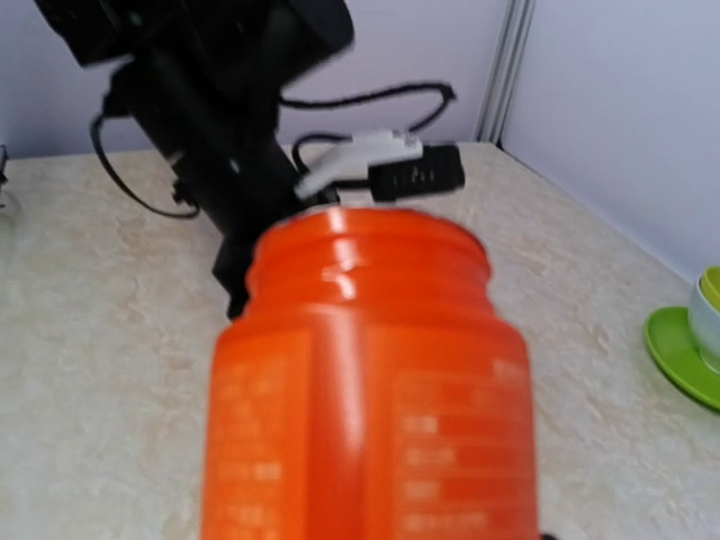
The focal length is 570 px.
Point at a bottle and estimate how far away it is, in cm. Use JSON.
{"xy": [371, 419], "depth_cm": 6.4}
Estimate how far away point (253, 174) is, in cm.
29.6
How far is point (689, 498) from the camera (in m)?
0.346
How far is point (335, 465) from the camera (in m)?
0.063
